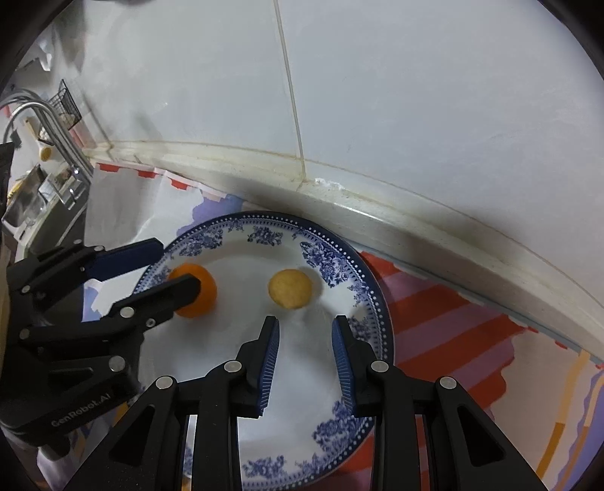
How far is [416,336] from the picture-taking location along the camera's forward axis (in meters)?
0.140

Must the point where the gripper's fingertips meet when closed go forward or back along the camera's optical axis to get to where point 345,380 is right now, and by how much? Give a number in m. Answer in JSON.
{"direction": "back", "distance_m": 0.053}

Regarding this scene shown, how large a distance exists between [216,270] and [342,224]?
0.350ft

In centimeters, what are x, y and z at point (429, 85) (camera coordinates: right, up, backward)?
(5.4, 7.7, -7.0)

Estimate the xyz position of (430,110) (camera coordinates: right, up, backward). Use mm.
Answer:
(58, 69, -80)

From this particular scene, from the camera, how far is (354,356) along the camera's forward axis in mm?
81

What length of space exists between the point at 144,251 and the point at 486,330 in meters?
0.248

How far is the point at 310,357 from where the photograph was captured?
0.140 m

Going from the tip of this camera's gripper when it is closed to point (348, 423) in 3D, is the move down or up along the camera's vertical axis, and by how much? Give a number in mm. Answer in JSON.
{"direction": "down", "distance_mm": 58}

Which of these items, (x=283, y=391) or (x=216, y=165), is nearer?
(x=283, y=391)

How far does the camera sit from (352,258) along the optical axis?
16.0 cm

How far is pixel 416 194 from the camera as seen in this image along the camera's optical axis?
0.417 ft

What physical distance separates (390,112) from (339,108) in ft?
0.092

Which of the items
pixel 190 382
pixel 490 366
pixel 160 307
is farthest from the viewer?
pixel 490 366

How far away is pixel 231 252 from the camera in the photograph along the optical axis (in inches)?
7.32

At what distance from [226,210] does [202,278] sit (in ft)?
0.275

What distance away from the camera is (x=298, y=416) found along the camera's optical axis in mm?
120

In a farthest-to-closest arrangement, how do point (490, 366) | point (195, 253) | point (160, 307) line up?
point (195, 253)
point (490, 366)
point (160, 307)

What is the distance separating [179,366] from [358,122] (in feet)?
0.664

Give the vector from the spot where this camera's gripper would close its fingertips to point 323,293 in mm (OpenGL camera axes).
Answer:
(11, 14, -29)

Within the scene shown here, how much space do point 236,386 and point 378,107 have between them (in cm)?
13.6

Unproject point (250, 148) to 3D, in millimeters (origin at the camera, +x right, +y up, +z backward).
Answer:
(-44, 90, -170)

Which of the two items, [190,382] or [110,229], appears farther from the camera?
[110,229]

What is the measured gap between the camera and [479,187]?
9.5 cm

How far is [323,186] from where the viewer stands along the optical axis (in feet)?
0.525

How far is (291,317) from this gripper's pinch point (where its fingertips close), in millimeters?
29

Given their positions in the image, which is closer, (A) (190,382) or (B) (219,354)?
(A) (190,382)
